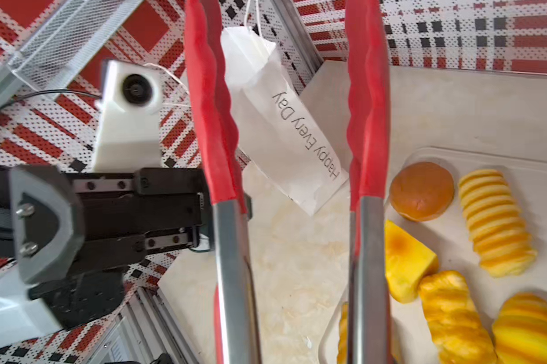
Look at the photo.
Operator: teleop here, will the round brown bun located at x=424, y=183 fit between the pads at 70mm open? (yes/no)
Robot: No
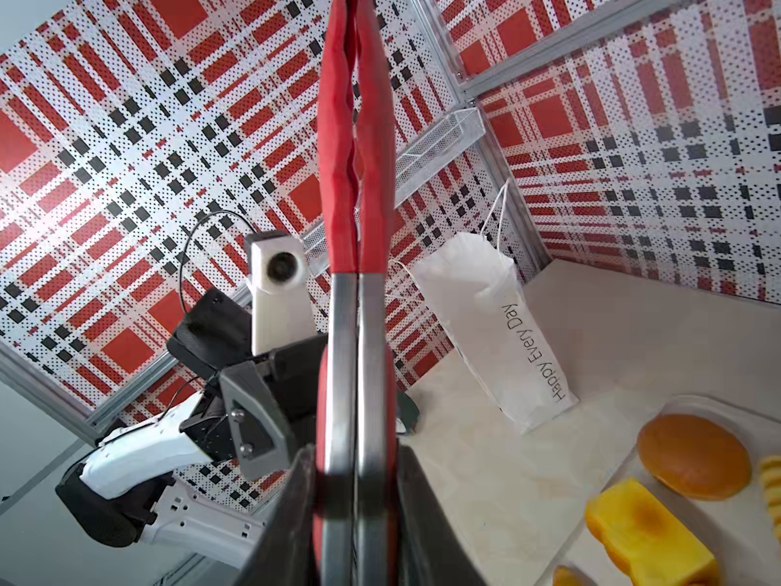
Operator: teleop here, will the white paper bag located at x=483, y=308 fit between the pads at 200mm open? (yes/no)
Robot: Yes
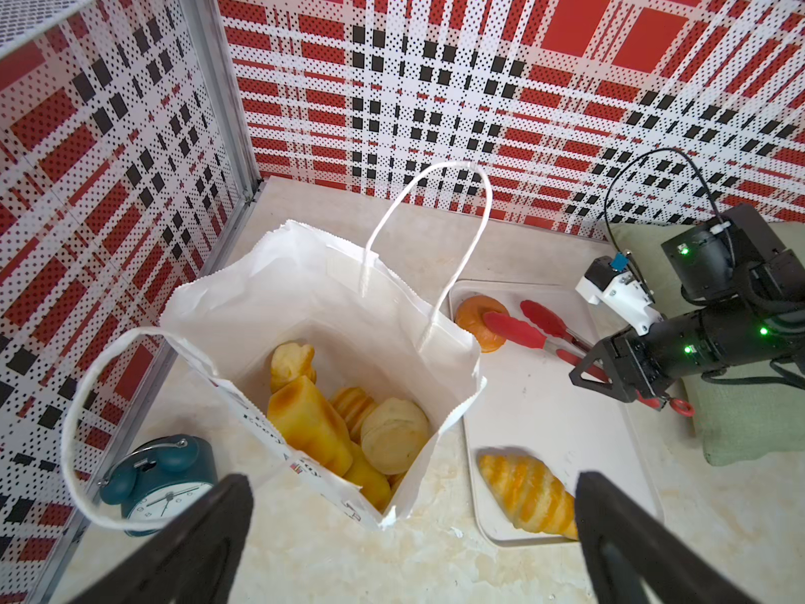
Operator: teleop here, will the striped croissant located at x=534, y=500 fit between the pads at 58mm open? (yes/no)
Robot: No
